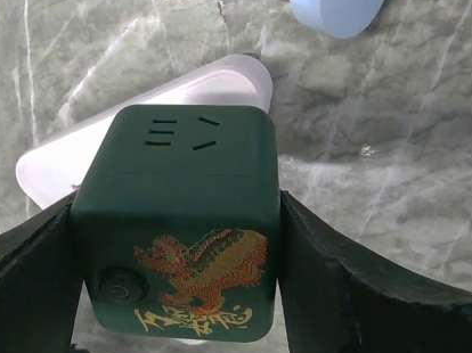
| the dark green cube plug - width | 5.4 cm. |
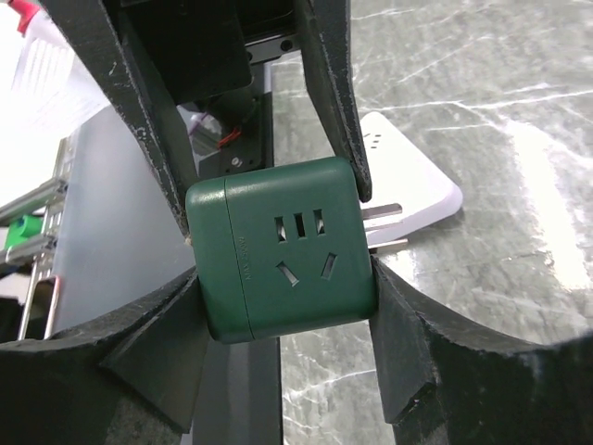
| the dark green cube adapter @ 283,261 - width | 5.5 cm. |
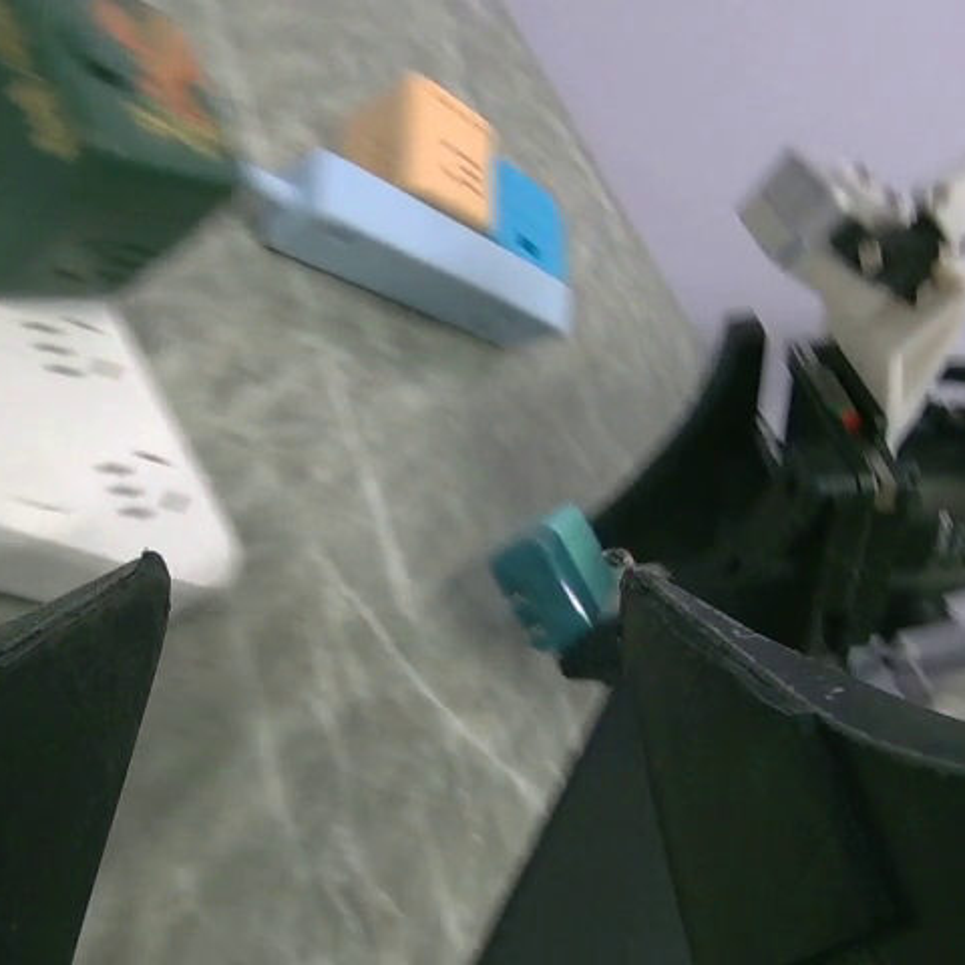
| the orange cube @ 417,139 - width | 6.5 cm. |
